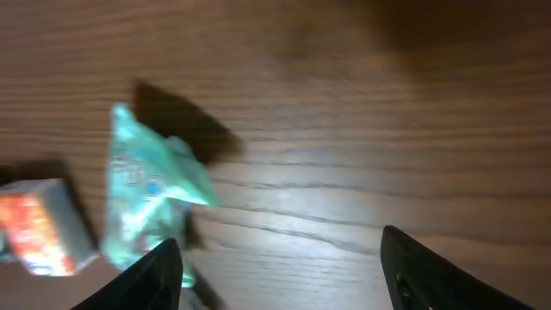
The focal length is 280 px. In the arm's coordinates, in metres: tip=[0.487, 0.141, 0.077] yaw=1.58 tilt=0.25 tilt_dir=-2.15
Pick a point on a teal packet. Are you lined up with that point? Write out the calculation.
Teal packet: pixel (147, 194)
Going straight down, the gripper lands at: (301, 171)
Error right in the picture ≈ -0.078 m
Error up in the picture ≈ -0.004 m
Picture right, in the arm's axes = (cos(yaw), sin(yaw)) = (cos(1.58), sin(1.58)) = (-0.009, 1.000)
Picture up, in the arm's axes = (-sin(yaw), cos(yaw)) = (-1.000, -0.009)
Move = error right * picture right + error up * picture up = -0.078 * (-0.009, 1.000) + (-0.004) * (-1.000, -0.009) = (0.005, -0.078) m
Goal = tip + move = (0.487, 0.141) + (0.005, -0.078) = (0.492, 0.063) m
Distance to move = sqrt(0.005^2 + (-0.078)^2) = 0.078 m
Lined up (within 0.02 m)? 0.078 >= 0.02, so no
